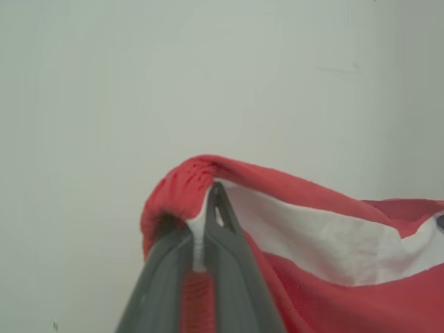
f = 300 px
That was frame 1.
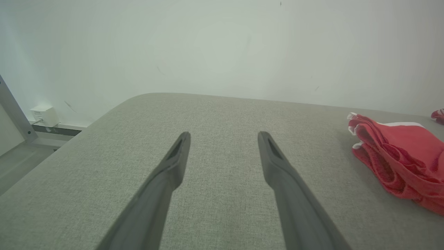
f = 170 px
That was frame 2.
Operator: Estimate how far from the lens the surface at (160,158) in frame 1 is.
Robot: 12.5 in
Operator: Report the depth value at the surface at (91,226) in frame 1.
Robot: 11.4 in
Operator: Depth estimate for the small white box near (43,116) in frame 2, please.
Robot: 28.5 in
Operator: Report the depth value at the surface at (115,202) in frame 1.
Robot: 11.8 in
